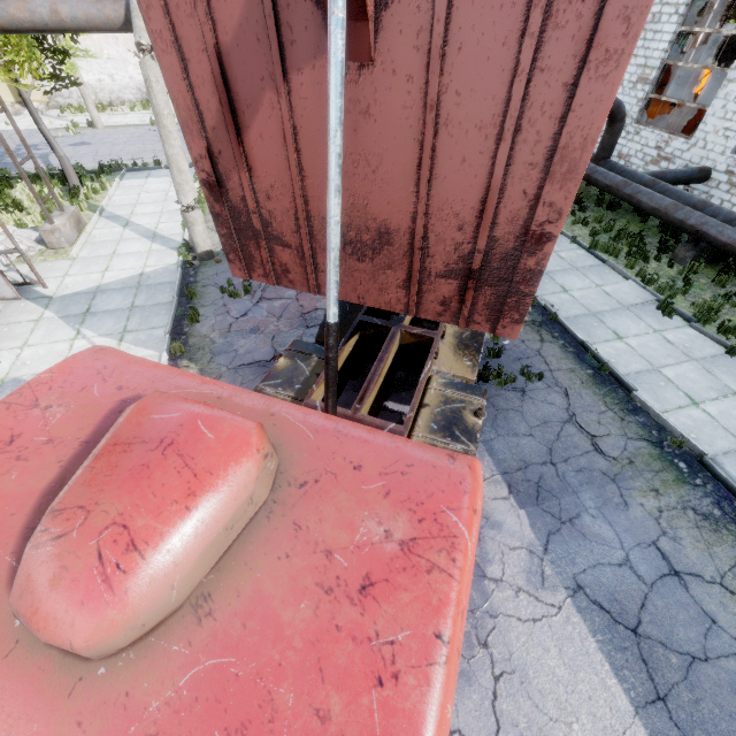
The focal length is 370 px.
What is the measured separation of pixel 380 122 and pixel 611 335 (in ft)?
27.1

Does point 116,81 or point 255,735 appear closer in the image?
point 255,735

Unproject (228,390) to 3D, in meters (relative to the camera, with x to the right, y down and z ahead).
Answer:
(-0.86, 0.14, 2.25)

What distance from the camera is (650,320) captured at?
8.96 m

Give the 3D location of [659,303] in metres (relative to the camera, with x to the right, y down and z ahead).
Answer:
(7.23, -1.61, 9.12)

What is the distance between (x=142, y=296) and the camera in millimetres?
9438

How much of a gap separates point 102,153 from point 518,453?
2279 centimetres

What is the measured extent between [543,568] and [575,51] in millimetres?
5505

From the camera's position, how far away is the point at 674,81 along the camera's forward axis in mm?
26391

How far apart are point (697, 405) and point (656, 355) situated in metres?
1.39

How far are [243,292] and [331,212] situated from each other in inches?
302

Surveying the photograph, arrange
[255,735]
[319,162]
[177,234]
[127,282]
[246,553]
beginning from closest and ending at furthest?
[255,735] < [246,553] < [319,162] < [127,282] < [177,234]

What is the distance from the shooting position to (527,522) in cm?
544

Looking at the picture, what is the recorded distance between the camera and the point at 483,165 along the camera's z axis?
2480 millimetres

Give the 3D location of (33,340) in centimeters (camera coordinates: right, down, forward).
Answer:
(-741, -60, 816)

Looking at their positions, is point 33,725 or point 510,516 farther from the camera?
point 510,516

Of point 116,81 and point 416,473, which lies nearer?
point 416,473

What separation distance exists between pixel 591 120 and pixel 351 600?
276 centimetres

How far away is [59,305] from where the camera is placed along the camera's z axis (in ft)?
29.9

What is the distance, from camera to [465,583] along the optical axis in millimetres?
1521

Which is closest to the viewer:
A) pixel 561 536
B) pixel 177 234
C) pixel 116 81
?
pixel 561 536

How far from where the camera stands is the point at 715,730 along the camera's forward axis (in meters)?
3.90

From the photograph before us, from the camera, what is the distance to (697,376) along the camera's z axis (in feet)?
24.9
